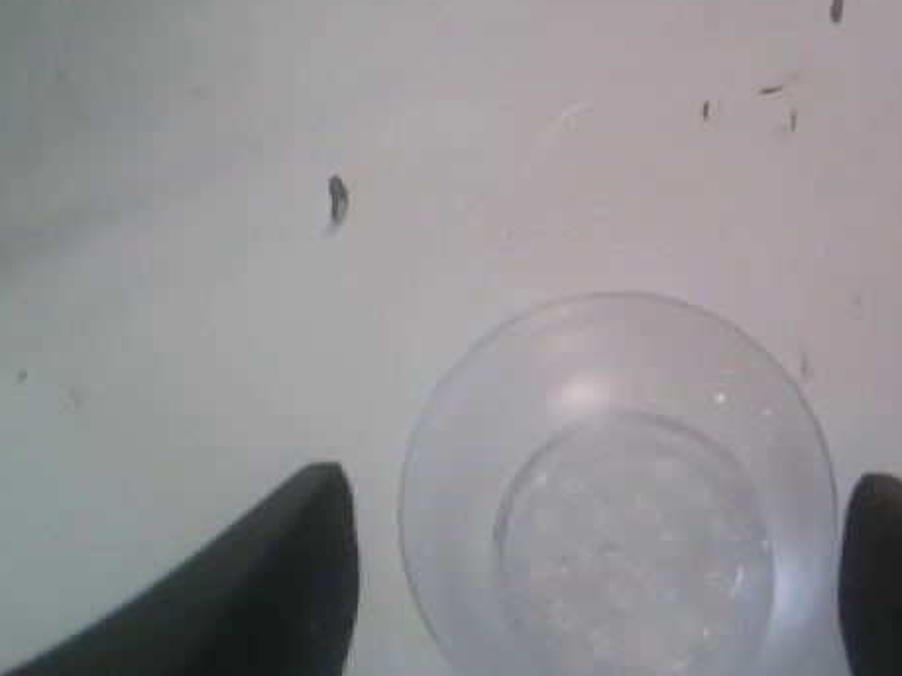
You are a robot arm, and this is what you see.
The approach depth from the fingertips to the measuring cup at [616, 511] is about 0.078 metres.
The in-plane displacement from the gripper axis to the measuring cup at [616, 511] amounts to 0.005 metres to the right and 0.040 metres down.
